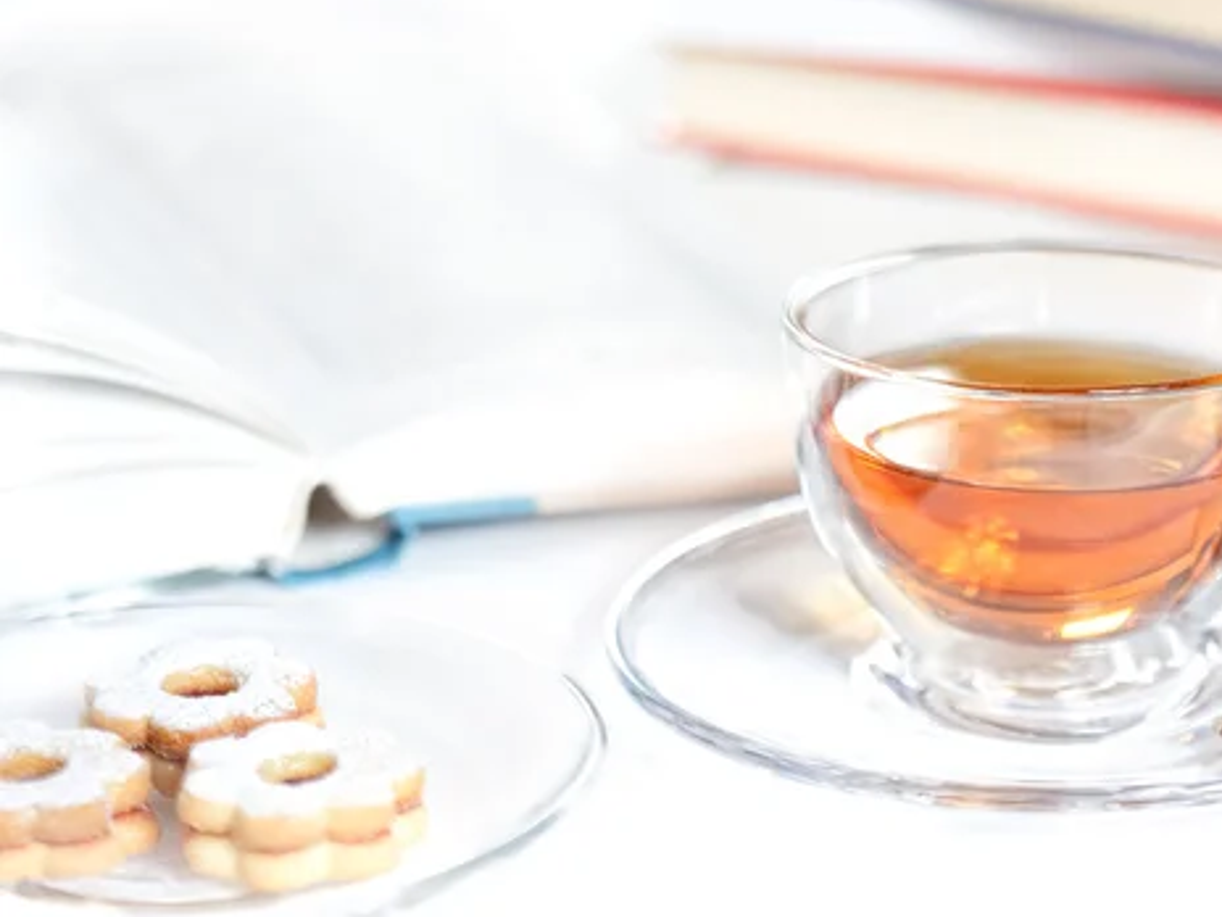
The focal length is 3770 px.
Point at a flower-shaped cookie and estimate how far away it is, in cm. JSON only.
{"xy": [301, 805], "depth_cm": 55.8}
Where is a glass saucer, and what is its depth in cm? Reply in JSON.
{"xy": [846, 728], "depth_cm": 60.9}
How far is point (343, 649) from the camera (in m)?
0.640
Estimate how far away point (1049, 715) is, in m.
0.614
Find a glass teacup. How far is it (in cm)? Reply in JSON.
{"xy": [1081, 470], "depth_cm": 62.2}
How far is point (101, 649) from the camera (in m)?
0.634
